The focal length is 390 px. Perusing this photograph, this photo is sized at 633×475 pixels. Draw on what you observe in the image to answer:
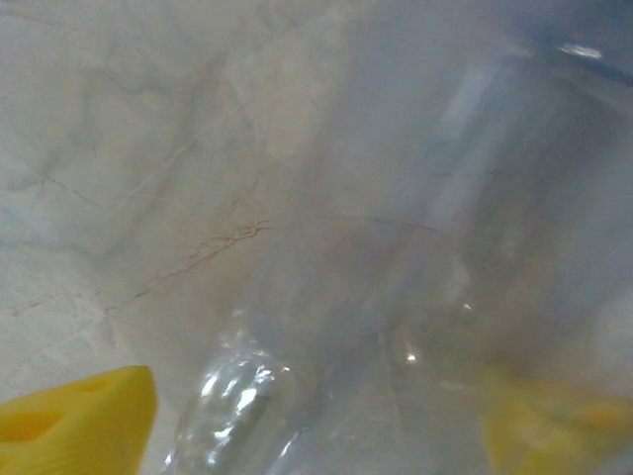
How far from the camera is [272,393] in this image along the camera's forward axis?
11.0 centimetres

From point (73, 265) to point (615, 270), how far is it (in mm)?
130

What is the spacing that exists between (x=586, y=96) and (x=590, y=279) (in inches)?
1.39

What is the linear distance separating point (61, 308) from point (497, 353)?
122 millimetres

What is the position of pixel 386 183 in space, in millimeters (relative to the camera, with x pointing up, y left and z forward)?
(11, -15, 78)

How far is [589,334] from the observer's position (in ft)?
0.264

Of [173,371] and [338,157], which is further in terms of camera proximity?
[173,371]

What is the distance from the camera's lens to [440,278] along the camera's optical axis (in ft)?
0.275

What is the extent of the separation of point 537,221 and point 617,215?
0.043 ft

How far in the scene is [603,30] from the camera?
61 millimetres

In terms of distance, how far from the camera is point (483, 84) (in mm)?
67

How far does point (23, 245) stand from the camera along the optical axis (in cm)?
11.0

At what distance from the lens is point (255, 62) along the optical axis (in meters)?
0.075

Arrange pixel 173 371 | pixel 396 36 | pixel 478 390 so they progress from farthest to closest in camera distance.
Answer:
pixel 173 371
pixel 478 390
pixel 396 36

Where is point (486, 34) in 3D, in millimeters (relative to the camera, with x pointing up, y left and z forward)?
(34, -29, 64)

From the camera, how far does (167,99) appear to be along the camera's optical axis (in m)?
0.082

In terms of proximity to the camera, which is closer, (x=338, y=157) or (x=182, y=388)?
(x=338, y=157)

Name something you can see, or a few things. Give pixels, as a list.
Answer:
- clear bottle (326, 375)
